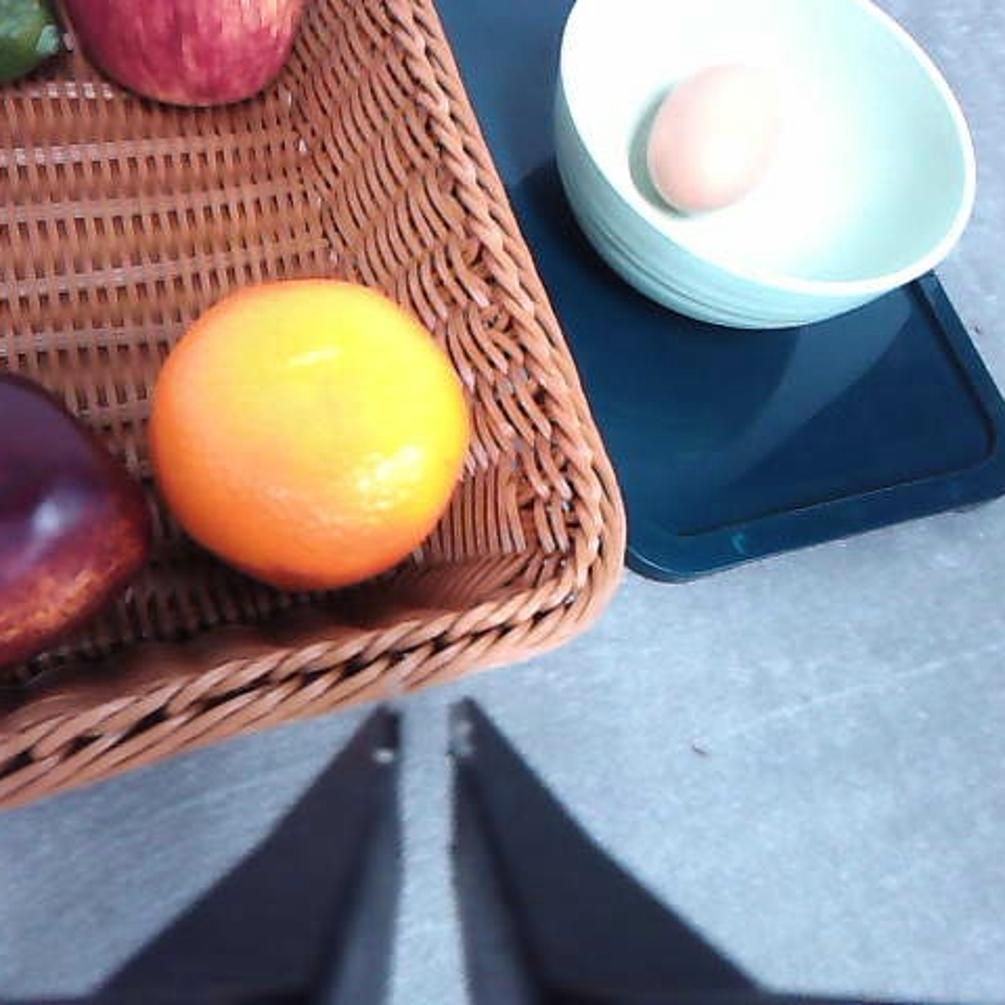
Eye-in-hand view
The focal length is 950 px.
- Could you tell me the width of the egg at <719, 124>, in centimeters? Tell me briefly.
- For the egg at <719, 124>, the width is 4.7 centimeters.
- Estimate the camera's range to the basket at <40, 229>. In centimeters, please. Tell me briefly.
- The depth of the basket at <40, 229> is 28.2 centimeters.
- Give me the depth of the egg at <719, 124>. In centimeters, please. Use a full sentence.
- From the viewpoint of this photo, the egg at <719, 124> is 33.0 centimeters away.
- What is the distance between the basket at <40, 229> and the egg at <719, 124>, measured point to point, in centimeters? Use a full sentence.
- In the real scene, the basket at <40, 229> and the egg at <719, 124> are separated by 22.5 centimeters, point to point.
